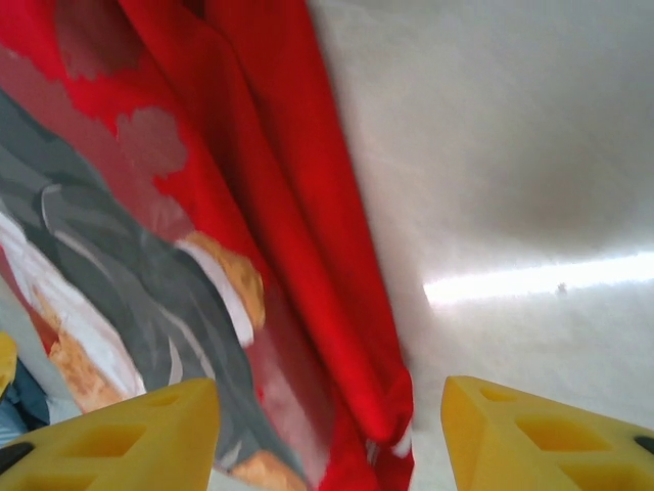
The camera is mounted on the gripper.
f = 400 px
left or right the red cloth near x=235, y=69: left
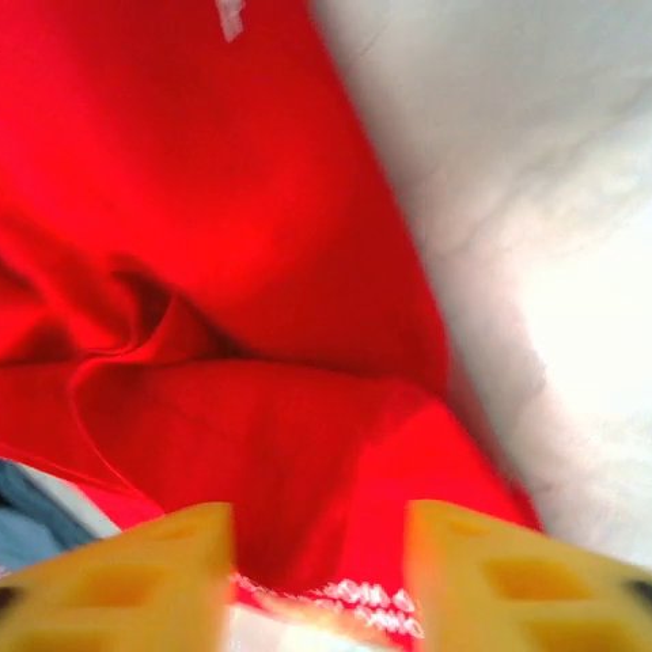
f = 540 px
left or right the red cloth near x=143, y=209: left
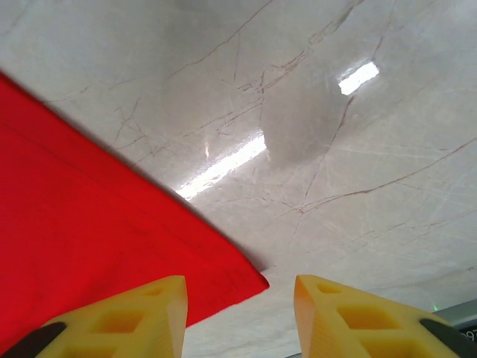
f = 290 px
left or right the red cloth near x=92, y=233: left
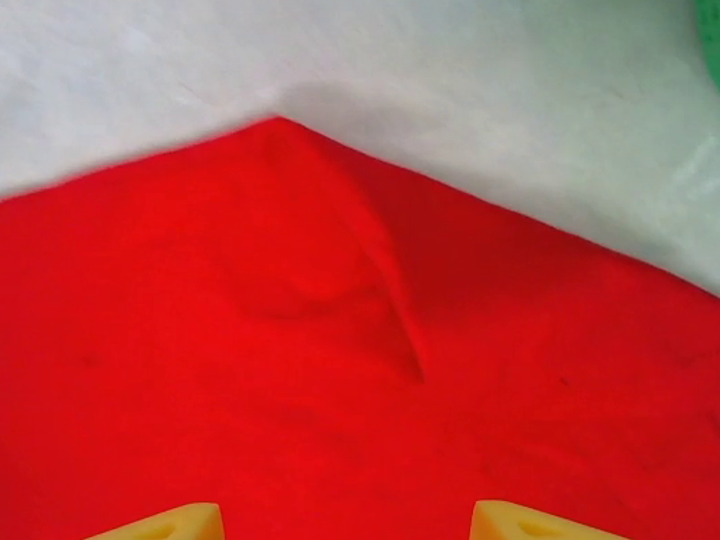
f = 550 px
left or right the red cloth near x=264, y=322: left
